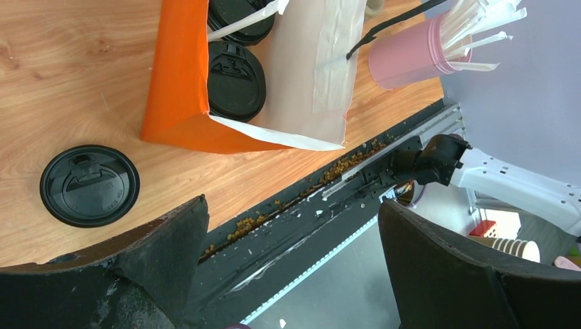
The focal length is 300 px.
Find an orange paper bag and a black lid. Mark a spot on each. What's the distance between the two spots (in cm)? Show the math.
Orange paper bag: pixel (309, 72), depth ≈ 27.2 cm
Black lid: pixel (90, 179), depth ≈ 33.0 cm
Difference across the image ≈ 26.4 cm
Depth difference = 33.0 − 27.2 = 5.8 cm
Total distance = √(difference across the image² + depth difference²) = √(26.4² + 5.8²) = 27.0 cm
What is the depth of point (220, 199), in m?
0.441
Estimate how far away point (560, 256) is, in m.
3.717
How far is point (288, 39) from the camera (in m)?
0.314
